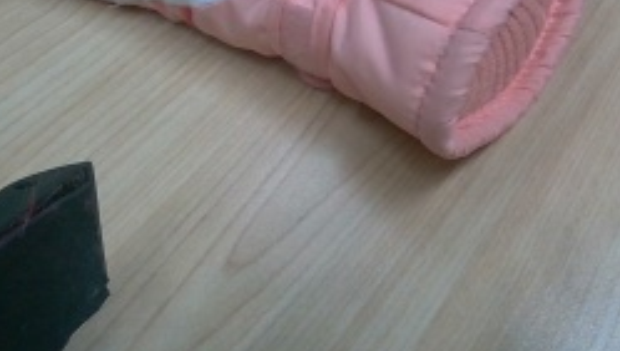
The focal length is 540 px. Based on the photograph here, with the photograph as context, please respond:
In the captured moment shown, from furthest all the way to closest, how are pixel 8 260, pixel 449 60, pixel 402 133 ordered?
pixel 402 133
pixel 449 60
pixel 8 260

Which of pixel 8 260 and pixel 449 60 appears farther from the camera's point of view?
pixel 449 60

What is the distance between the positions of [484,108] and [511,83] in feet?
0.05

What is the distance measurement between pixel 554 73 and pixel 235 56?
102mm

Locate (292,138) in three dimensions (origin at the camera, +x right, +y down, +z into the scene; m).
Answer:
(-0.005, -0.011, 0.159)

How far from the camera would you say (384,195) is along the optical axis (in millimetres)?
145

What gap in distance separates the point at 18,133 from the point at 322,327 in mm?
113

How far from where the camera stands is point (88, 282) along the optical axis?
0.09 metres

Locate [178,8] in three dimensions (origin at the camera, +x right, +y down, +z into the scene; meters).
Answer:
(-0.045, -0.057, 0.183)

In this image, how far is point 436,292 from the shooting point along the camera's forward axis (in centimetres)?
12.8

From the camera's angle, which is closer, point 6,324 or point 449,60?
point 6,324

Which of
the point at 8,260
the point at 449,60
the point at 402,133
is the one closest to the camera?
the point at 8,260

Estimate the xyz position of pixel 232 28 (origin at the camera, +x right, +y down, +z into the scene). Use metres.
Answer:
(-0.024, -0.047, 0.171)

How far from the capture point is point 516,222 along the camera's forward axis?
0.14 metres

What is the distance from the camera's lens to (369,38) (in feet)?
0.46

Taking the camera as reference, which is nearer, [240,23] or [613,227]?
[613,227]

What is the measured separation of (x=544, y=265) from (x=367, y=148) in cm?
5.6

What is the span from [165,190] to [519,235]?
9.5 cm

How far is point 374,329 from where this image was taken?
12.4cm

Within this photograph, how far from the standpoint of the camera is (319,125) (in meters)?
0.16

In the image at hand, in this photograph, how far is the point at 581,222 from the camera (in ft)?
0.45

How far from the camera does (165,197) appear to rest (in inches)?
5.87

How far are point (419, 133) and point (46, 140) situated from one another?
11.2cm
